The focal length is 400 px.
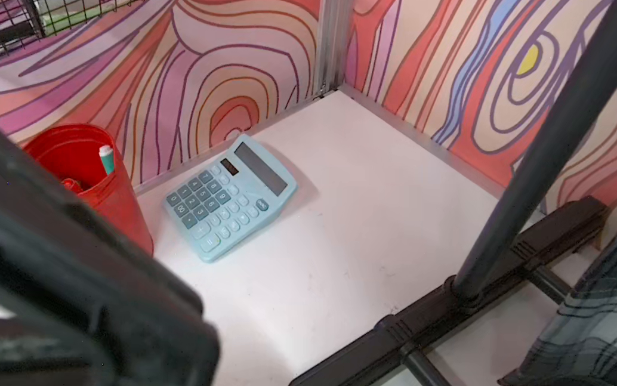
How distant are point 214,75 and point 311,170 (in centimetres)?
19.3

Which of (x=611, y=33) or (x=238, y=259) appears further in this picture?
(x=238, y=259)

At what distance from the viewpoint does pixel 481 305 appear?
0.44 m

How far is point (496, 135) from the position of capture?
0.58 metres

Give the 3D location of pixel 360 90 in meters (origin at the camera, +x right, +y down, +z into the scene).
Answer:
(0.077, -0.160, 0.722)

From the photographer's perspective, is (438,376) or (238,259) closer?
(438,376)

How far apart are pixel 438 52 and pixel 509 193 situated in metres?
0.31

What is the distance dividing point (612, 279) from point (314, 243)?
26.2 centimetres

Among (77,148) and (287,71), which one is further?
(287,71)

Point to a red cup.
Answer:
(97,185)

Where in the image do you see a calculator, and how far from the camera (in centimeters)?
[230,197], 50.1 centimeters

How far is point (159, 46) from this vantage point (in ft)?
1.64

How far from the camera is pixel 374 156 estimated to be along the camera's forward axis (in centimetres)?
59.7

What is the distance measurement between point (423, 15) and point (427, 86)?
88 millimetres

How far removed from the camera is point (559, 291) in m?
0.46

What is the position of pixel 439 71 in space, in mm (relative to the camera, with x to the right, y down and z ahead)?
(166, -150, 603)

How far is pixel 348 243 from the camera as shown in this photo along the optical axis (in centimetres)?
49.5

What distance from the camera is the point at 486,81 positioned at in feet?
1.85

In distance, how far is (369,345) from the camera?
1.255 ft
